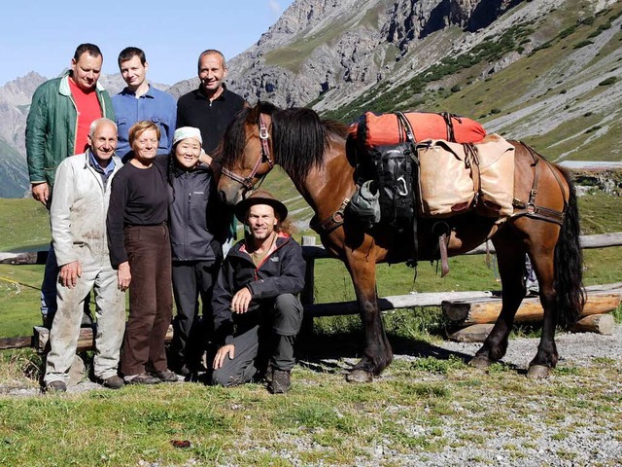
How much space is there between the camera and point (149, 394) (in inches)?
212

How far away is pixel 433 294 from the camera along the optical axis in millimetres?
8625

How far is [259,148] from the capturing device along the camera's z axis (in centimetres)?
582

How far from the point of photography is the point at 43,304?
6059 millimetres

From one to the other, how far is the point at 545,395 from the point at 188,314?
3.41 meters

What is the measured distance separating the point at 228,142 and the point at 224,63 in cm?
100

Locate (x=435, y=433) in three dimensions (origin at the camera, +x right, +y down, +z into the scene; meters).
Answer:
(0.90, 1.44, 4.52)

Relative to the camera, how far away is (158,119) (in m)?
6.30

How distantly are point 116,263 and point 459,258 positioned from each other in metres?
16.5

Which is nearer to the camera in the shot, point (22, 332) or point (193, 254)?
point (193, 254)

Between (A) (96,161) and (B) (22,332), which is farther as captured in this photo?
(B) (22,332)

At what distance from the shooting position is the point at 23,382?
19.8 feet

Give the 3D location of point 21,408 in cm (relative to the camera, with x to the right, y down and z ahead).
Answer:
(-219, 132, 474)

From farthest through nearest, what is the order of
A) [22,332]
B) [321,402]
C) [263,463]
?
[22,332]
[321,402]
[263,463]

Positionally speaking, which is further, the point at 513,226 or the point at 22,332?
the point at 22,332

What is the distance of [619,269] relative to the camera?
57.2ft

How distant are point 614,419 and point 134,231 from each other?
4.31 metres

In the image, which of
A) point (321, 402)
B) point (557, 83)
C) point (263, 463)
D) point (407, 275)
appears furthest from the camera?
point (557, 83)

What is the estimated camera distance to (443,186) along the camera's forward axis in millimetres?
5844

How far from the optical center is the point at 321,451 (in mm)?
4117

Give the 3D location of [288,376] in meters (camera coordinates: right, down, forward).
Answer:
(-0.20, 1.28, 5.62)

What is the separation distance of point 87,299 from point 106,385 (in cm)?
94

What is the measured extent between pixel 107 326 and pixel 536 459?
3.82 meters
